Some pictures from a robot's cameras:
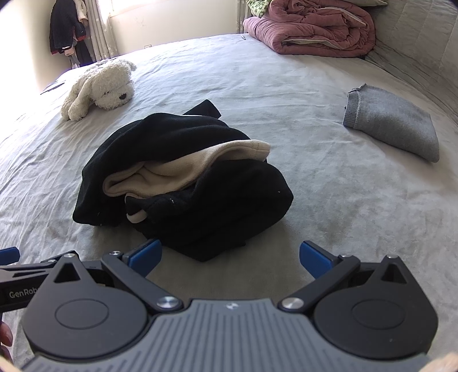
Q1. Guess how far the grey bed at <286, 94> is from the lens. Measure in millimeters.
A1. Along the camera's viewing axis, the grey bed at <286, 94> is 413 mm out.

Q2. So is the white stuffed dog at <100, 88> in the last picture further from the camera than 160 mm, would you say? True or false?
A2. True

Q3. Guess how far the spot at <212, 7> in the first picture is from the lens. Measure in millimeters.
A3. The camera depth at the spot at <212, 7> in the first picture is 1605 mm.

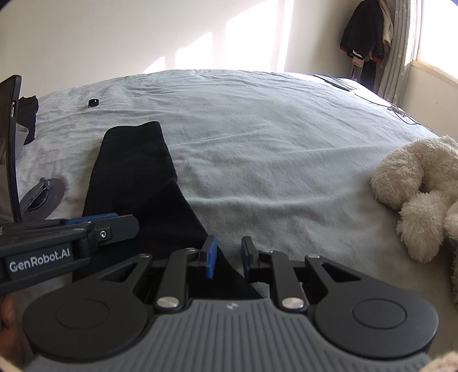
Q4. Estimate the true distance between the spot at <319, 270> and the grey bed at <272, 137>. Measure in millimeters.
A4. The spot at <319, 270> and the grey bed at <272, 137> are 261 mm apart.

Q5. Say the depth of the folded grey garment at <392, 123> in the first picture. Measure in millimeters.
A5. The distance between the lens and the folded grey garment at <392, 123> in the first picture is 269 mm.

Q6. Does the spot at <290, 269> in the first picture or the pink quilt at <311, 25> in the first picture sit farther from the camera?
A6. Checking the spot at <290, 269> in the first picture against the pink quilt at <311, 25> in the first picture, the farther from the camera turns out to be the pink quilt at <311, 25> in the first picture.

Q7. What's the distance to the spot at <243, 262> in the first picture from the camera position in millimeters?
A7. The spot at <243, 262> in the first picture has a depth from the camera of 186 mm.

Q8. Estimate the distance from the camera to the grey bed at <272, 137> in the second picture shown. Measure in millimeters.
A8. Looking through the camera, the grey bed at <272, 137> in the second picture shown is about 309 mm away.

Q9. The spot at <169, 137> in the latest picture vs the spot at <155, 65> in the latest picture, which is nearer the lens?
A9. In the depth comparison of the spot at <169, 137> in the latest picture and the spot at <155, 65> in the latest picture, the closer one is the spot at <169, 137> in the latest picture.

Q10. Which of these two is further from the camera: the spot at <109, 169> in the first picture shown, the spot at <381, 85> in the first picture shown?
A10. Between the spot at <109, 169> in the first picture shown and the spot at <381, 85> in the first picture shown, the more distant from the lens is the spot at <381, 85> in the first picture shown.

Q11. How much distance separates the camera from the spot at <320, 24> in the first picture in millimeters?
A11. The spot at <320, 24> in the first picture appears at a camera distance of 607 mm.

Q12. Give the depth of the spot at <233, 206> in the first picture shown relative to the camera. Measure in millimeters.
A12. Looking through the camera, the spot at <233, 206> in the first picture shown is about 177 mm away.

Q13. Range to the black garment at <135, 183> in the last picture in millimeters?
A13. The range from the camera to the black garment at <135, 183> in the last picture is 199 mm.

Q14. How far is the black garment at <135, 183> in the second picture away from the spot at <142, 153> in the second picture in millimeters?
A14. The Euclidean distance from the black garment at <135, 183> in the second picture to the spot at <142, 153> in the second picture measures 63 mm.

